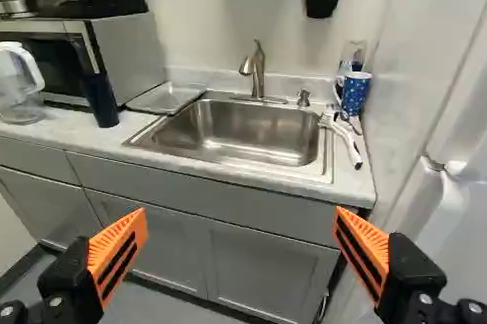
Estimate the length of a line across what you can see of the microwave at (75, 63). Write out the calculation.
True size ≈ 30.6 cm
Opposite edges: (73, 19), (77, 105)
Apparent size = √((77 − 73)² + (105 − 19)²) = 86 px
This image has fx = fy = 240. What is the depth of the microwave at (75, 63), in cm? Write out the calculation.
Distance from the camera = focal length × true size / apparent size = 240 × 30.6 / 86 = 85.4 cm
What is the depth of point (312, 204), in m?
0.59
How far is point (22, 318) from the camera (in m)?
0.10
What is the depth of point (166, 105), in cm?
94.8
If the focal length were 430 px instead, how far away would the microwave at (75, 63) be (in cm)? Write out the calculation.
Distance from the camera = focal length × true size / apparent size = 430 × 30.6 / 86 = 153.0 cm
